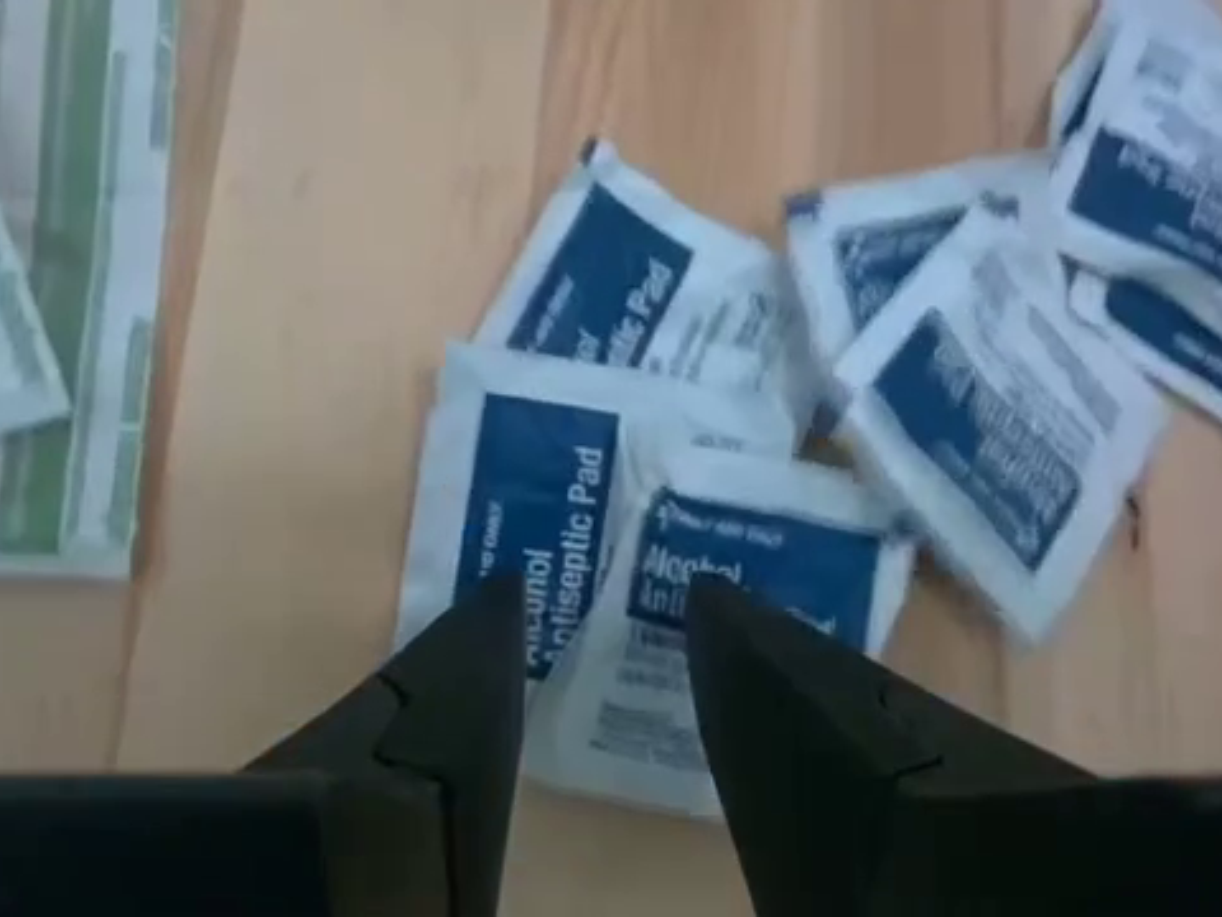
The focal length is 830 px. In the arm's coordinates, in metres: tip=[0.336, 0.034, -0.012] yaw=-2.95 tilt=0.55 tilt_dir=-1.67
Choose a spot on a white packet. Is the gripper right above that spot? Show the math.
White packet: pixel (1004, 419)
Where the gripper would land: (603, 601)
Gap right in the picture ≈ 0.064 m
Gap up in the picture ≈ 0.027 m
Picture right, in the arm's axes = (cos(yaw), sin(yaw)) = (cos(-2.95), sin(-2.95)) = (-0.982, -0.190)
Picture up, in the arm's axes = (-sin(yaw), cos(yaw)) = (0.190, -0.982)
Move = gap right × picture right + gap up × picture up = 0.064 × (-0.982, -0.190) + 0.027 × (0.190, -0.982) = (-0.058, -0.039) m
Goal = tip + move = (0.336, 0.034) + (-0.058, -0.039) = (0.278, -0.005) m
Length of the move = √((-0.058)² + (-0.039)²) = 0.070 m
Lined up (within 0.02 m)? 0.070 ≥ 0.02, so no
